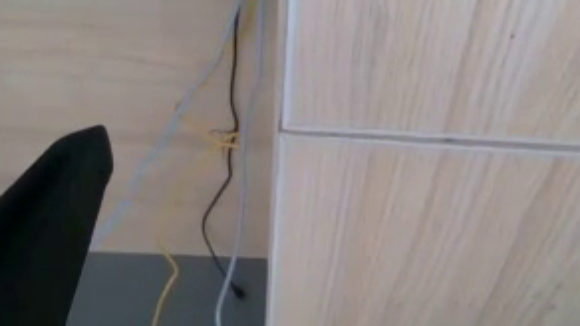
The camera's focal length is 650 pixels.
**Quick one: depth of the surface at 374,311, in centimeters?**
44.0 centimeters.

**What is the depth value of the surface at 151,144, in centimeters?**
96.0 centimeters.

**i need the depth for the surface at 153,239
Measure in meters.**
1.103 meters.

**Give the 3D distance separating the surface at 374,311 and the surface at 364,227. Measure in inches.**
3.6 inches.

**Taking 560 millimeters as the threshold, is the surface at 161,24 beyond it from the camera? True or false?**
True.

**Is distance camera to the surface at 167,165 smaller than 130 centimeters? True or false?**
True.

